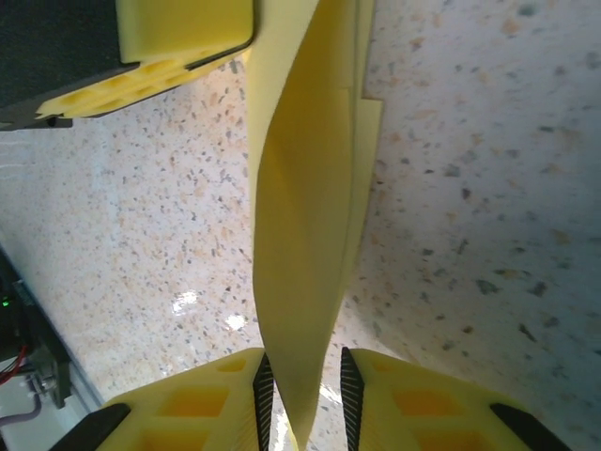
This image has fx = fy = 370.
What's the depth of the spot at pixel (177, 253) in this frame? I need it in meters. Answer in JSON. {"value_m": 0.163}
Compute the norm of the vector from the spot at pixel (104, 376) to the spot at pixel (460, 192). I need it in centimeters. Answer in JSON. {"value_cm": 28.0}
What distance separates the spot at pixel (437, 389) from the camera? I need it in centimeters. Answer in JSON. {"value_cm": 6.8}
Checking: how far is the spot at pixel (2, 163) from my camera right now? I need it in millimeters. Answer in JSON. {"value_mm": 331}
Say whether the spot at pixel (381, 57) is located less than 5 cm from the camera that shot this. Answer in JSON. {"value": false}
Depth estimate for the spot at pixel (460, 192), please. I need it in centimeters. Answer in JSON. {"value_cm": 8.1}
